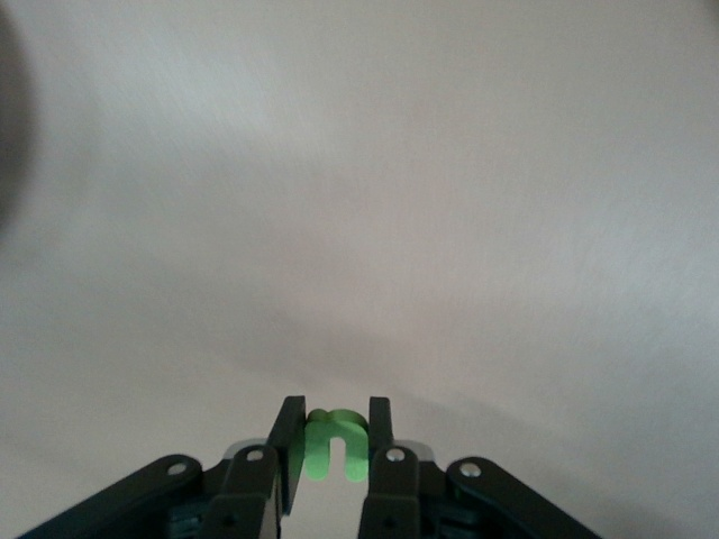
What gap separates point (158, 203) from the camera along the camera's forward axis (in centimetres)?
22.2

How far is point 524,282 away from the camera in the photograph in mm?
204

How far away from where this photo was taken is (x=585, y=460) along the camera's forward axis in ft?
0.691

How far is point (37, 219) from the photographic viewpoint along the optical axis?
0.232 metres

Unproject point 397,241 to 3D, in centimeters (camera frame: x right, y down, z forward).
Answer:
(1.6, -1.6, 21.0)

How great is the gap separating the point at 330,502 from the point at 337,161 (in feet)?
0.581

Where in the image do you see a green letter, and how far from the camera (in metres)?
[319,446], 0.150 metres

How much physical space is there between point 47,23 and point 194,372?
0.631 ft

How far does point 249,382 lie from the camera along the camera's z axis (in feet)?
0.748

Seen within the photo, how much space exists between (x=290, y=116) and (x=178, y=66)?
62 millimetres

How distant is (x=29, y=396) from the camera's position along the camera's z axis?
24.6 centimetres

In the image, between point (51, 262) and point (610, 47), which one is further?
point (51, 262)

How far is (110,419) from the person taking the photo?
0.241 metres

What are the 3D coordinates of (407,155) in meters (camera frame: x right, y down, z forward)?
(0.021, -0.056, 0.204)

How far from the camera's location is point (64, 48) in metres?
0.219

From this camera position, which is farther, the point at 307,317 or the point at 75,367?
the point at 75,367

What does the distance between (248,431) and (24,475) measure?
0.143 metres

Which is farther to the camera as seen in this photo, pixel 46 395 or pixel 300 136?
pixel 46 395
